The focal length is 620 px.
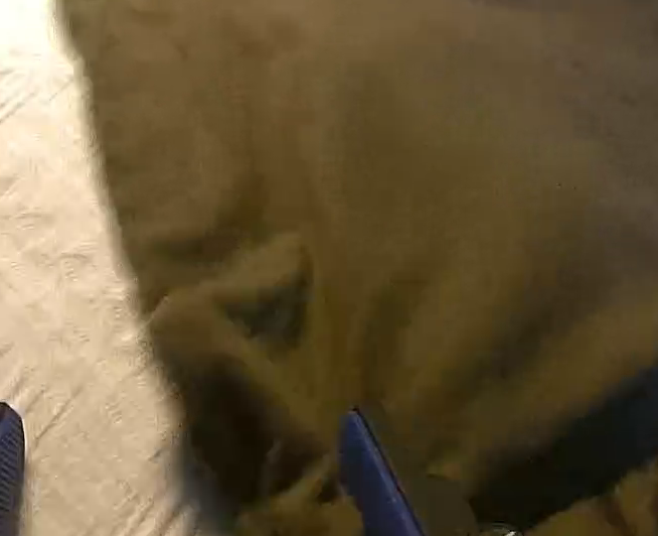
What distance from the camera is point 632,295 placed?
6.85 inches

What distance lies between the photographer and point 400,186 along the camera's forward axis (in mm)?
175

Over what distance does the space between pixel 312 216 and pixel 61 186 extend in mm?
69

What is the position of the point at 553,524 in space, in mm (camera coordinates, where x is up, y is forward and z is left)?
(-57, 128, -54)

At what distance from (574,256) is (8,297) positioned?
15.4 cm

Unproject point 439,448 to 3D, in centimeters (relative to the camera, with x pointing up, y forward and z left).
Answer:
(-3.8, 12.9, -2.5)

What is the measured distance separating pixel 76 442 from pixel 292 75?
0.13 meters

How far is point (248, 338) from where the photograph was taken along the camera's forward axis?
0.14m

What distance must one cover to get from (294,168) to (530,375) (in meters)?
0.09

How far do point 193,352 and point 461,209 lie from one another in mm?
86

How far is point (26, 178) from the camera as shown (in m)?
0.16

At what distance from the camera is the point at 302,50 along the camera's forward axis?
0.20 meters

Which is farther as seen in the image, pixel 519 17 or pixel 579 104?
pixel 519 17

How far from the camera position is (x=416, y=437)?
129 millimetres

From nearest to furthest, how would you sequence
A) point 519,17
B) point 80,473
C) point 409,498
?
point 409,498, point 80,473, point 519,17

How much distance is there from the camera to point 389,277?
0.15 meters

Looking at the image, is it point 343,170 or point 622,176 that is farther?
point 622,176

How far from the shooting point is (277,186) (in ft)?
0.56

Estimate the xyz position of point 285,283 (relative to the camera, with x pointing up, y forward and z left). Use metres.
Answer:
(-0.004, 0.149, 0.010)

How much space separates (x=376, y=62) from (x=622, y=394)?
0.442ft

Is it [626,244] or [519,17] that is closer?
[626,244]

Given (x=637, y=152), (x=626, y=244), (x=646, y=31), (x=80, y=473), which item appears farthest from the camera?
(x=646, y=31)

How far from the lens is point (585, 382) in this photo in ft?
0.48
